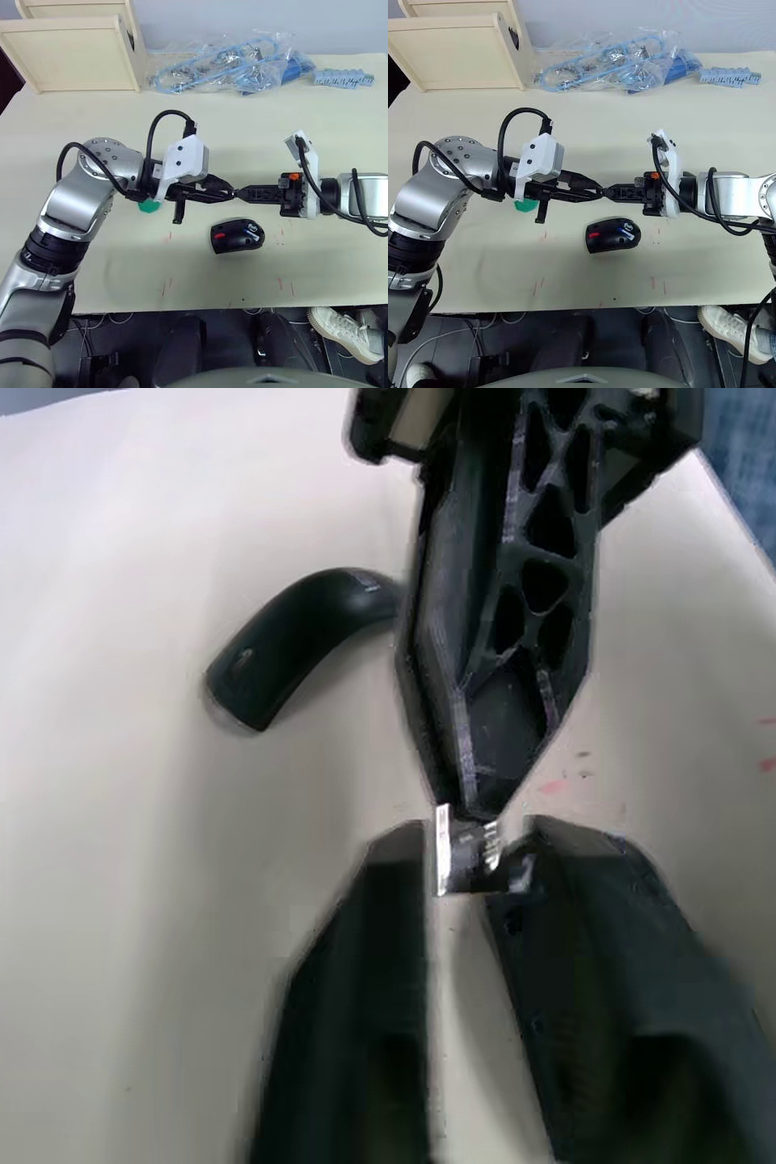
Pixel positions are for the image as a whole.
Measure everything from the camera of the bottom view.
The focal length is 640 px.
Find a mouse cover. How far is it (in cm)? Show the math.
Pixel: (296, 645)
Edge pixels: (219, 706), (374, 572)
Apparent size = √((374 - 219)² + (706 - 572)²) = 205 px
True size ≈ 9.6 cm
Depth = focal length × true size / apparent size = 640 × 9.6 / 205 = 30.0 cm
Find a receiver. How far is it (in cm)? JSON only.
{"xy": [464, 852], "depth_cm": 9.4}
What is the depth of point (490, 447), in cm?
9.5
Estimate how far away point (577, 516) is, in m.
0.09
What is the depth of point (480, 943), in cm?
21.4
